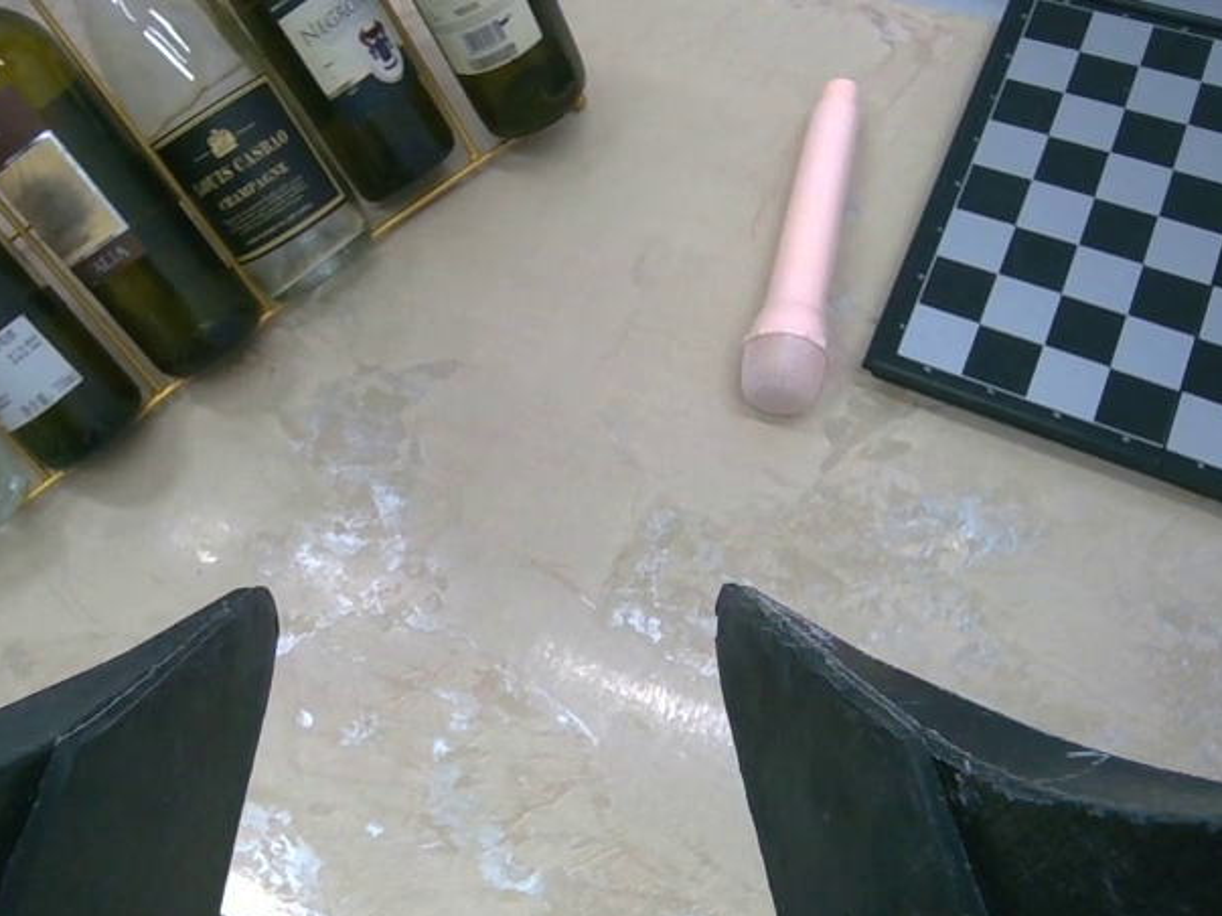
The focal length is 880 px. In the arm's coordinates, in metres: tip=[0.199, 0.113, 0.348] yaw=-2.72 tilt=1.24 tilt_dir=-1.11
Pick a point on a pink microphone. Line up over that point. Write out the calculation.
Pink microphone: at (783, 369)
Spot straight below the gripper: (576, 818)
Offset right in the picture ~ 0.123 m
Offset up in the picture ~ 0.223 m
Picture right, in the arm's axes = (cos(yaw), sin(yaw)) = (cos(-2.72), sin(-2.72)) = (-0.912, -0.409)
Picture up, in the arm's axes = (-sin(yaw), cos(yaw)) = (0.409, -0.912)
Move = offset right * picture right + offset up * picture up = 0.123 * (-0.912, -0.409) + 0.223 * (0.409, -0.912) = (-0.021, -0.254) m
Target = tip + move = (0.199, 0.113) + (-0.021, -0.254) = (0.178, -0.141) m
Length of the move = sqrt((-0.021)**2 + (-0.254)**2) = 0.255 m
Lined up already (within 0.02 m)? 0.255 >= 0.02, so no
